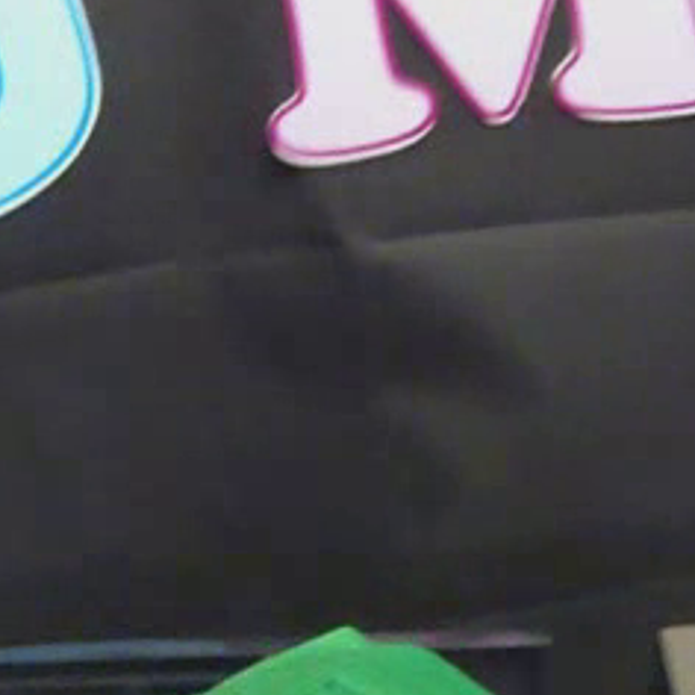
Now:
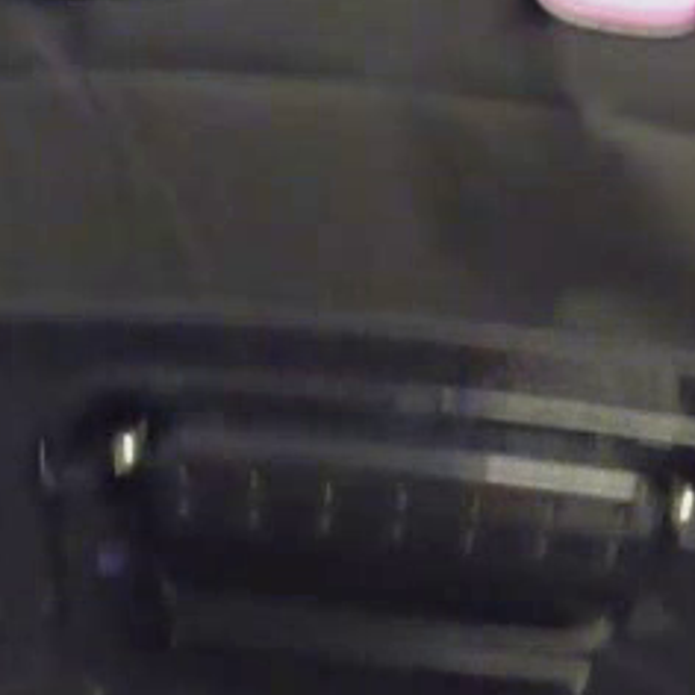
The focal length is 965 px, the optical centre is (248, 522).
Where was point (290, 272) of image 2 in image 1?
[158, 417]
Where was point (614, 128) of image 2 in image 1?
[380, 249]
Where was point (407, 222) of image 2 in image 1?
[235, 362]
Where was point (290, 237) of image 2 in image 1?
[148, 392]
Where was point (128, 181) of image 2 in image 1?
[11, 375]
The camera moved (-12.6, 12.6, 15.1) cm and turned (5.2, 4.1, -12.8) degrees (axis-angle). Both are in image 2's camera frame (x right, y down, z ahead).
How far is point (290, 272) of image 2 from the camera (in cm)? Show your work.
Match in image 1: (158, 417)
Lens distortion: too large to triangulate
Depth by eye ≈ 55.2 cm
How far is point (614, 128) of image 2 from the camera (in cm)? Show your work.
Match in image 1: (380, 249)
Lens distortion: too large to triangulate
Depth by eye ≈ 47.6 cm
